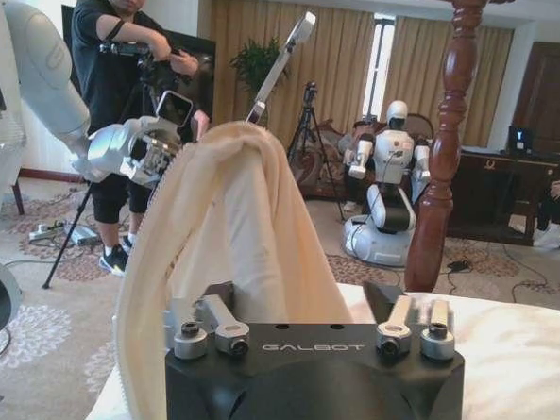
(1) Given the point at (344,62) and the point at (112,204), return the one farther from the camera.
A. the point at (112,204)
B. the point at (344,62)
Solution: B
(2) What's the depth to the point at (372,36)?
A. 473 centimetres
B. 1932 centimetres
C. 956 centimetres
D. 3905 centimetres
Solution: A
(3) How far off is the point at (344,62) from the point at (372,36)?
A. 10 centimetres
B. 23 centimetres
C. 5 centimetres
D. 49 centimetres
Solution: D
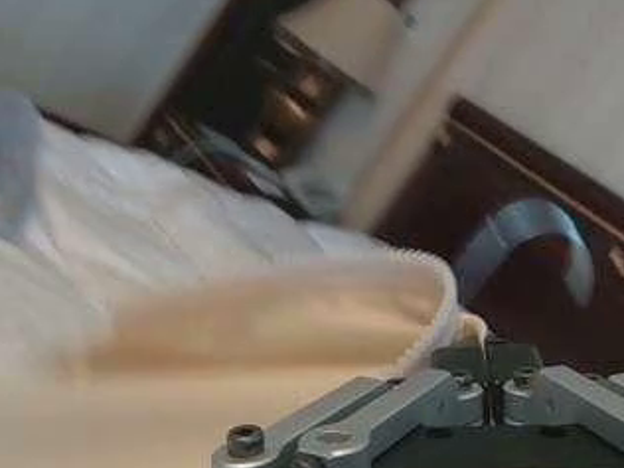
(4) Given the point at (480,210) and the point at (113,0), return the one farther from the camera.
A. the point at (113,0)
B. the point at (480,210)
Solution: A
(5) What's the depth to the point at (518,44)?
A. 129 centimetres
B. 68 centimetres
C. 464 centimetres
D. 245 centimetres
Solution: D
(6) How far off is the point at (480,210) from the point at (518,44)?
A. 202 centimetres
B. 59 centimetres
C. 109 centimetres
D. 32 centimetres
Solution: B
